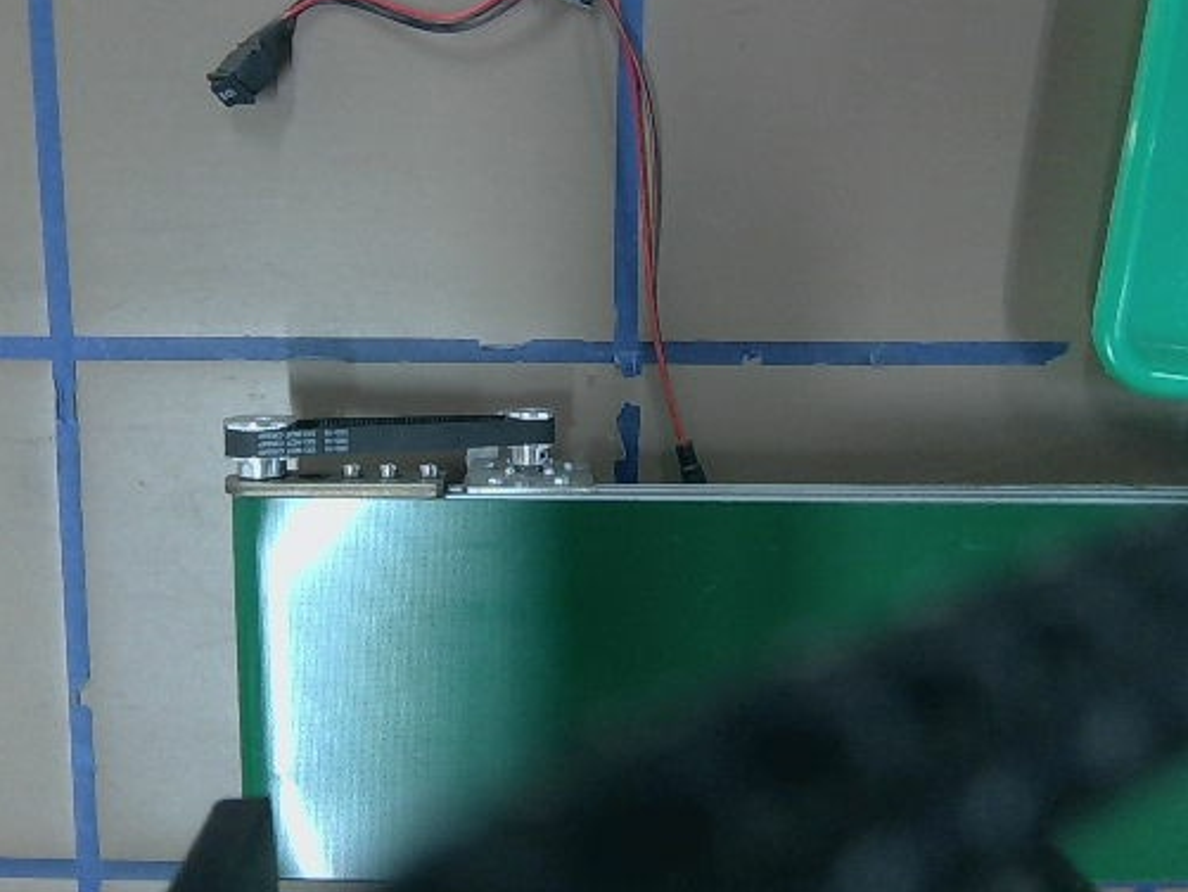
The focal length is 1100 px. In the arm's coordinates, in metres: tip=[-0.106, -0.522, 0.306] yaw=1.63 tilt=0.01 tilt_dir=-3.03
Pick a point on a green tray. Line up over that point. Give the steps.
Green tray: at (1179, 321)
Going straight down, the gripper lands at: (553, 510)
Offset right in the picture ~ 0.263 m
Offset up in the picture ~ 0.063 m
Picture right, in the arm's axes = (cos(yaw), sin(yaw)) = (cos(1.63), sin(1.63)) = (-0.059, 0.998)
Picture up, in the arm's axes = (-sin(yaw), cos(yaw)) = (-0.998, -0.059)
Move = offset right * picture right + offset up * picture up = 0.263 * (-0.059, 0.998) + 0.063 * (-0.998, -0.059) = (-0.078, 0.259) m
Goal = tip + move = (-0.106, -0.522) + (-0.078, 0.259) = (-0.184, -0.263) m
Length of the move = sqrt((-0.078)**2 + 0.259**2) = 0.270 m
Lined up already (within 0.02 m)? 0.270 >= 0.02, so no
